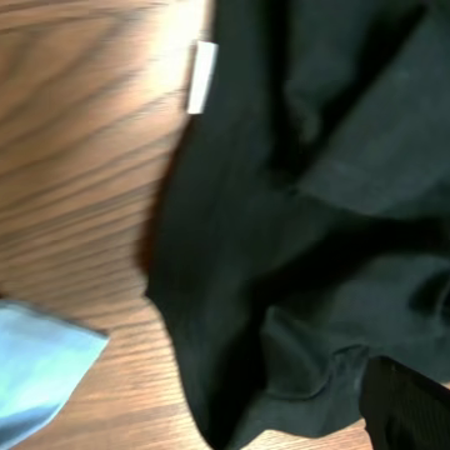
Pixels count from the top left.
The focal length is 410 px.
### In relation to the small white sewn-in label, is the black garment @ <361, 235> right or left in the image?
right

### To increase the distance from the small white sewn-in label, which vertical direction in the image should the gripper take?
down

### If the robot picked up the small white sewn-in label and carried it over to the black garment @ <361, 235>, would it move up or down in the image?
down

